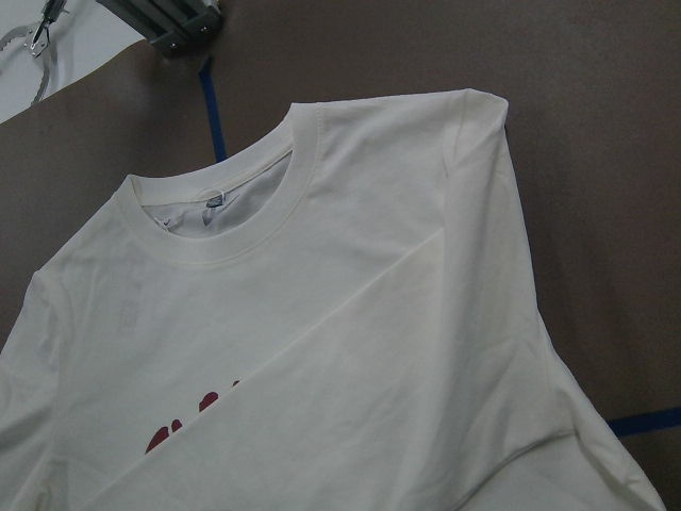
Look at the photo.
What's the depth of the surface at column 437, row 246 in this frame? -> approximately 33.5 centimetres
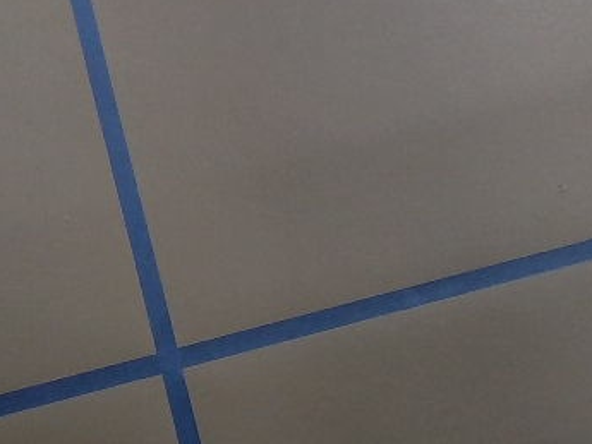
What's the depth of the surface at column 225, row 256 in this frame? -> approximately 38.3 centimetres
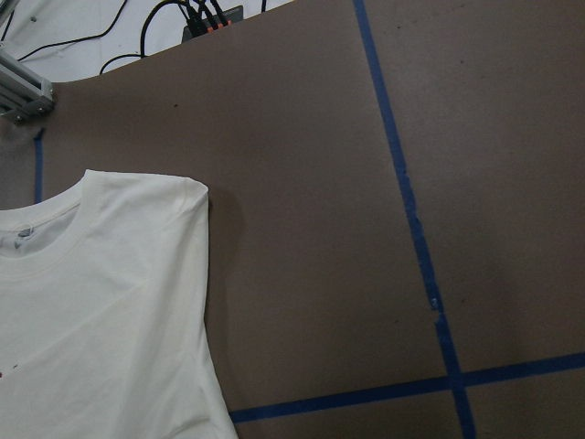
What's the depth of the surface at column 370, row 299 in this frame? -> approximately 35.7 centimetres
